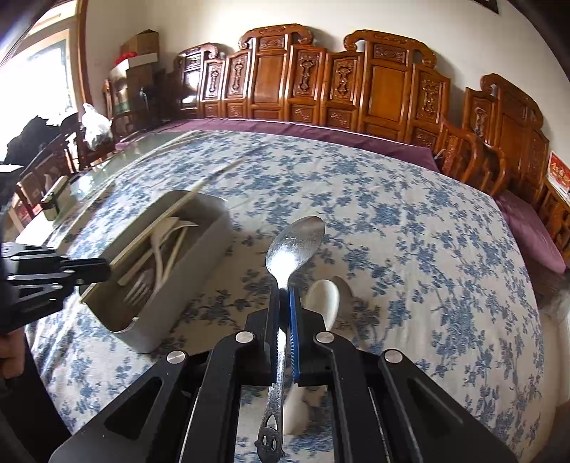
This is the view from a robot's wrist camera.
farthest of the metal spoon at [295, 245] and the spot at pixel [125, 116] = spot at pixel [125, 116]
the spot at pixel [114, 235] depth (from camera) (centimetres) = 30.6
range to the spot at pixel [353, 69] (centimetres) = 87.6
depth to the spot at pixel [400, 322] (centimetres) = 20.2
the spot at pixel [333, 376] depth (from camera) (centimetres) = 6.1
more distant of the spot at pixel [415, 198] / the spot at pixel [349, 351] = spot at pixel [415, 198]
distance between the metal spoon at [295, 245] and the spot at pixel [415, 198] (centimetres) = 35.5
